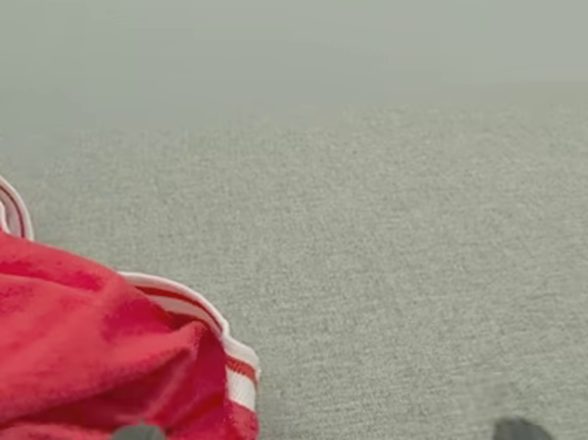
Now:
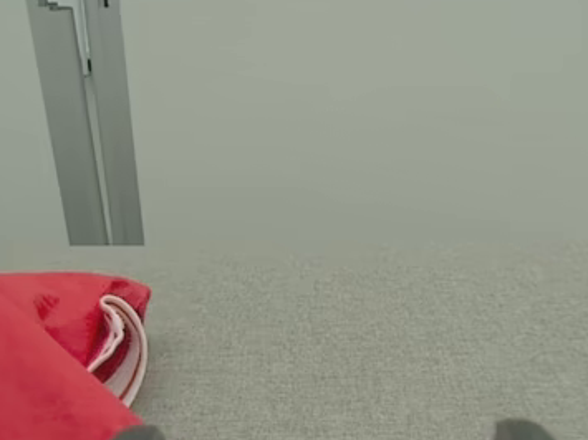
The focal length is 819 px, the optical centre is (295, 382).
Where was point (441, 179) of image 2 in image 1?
[306, 48]
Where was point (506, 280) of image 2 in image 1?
[361, 128]
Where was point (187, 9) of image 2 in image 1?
out of view
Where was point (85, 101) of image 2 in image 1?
out of view
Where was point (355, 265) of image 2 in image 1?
[206, 129]
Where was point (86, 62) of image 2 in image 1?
out of view
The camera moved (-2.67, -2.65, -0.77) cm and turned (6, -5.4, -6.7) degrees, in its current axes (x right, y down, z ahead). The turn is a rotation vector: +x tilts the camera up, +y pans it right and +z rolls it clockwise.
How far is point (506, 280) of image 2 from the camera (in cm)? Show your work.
In image 1: (361, 128)
Lens distortion: small
Corrected for the turn = (361, 128) rotated by (-6, 5.4, 6.7) degrees = (461, 230)
Parallax in y = 230 - 280 = -50 px
Pixels from centre = 230 - 382 = -152 px
Depth = (focal length * move down - pixels from centre * move ahead) / parallax = (819 * (-2.65) - (-152) * (-0.77)) / (-50) = (-2170.35 - 117.04) / (-50) = -2287.39 / (-50) = 45.7 cm
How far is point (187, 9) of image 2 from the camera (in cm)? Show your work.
In image 1: out of view, so can't triangulate
Depth by eye: about 71.1 cm
